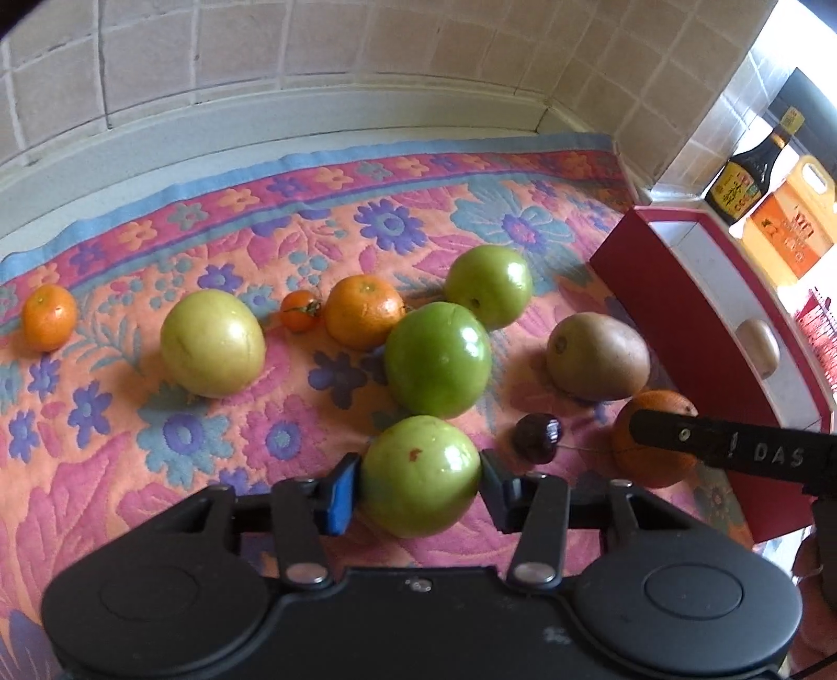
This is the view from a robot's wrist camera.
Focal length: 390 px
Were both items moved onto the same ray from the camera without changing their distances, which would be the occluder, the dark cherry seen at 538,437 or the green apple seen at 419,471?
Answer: the green apple
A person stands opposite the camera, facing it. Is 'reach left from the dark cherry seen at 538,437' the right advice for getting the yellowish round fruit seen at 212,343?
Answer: no
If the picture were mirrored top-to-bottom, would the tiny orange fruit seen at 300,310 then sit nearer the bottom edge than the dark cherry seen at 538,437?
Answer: yes
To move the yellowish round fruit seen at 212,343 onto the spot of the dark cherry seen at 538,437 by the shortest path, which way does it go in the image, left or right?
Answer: right
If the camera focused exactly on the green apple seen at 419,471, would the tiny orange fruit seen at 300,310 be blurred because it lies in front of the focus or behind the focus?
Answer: behind the focus
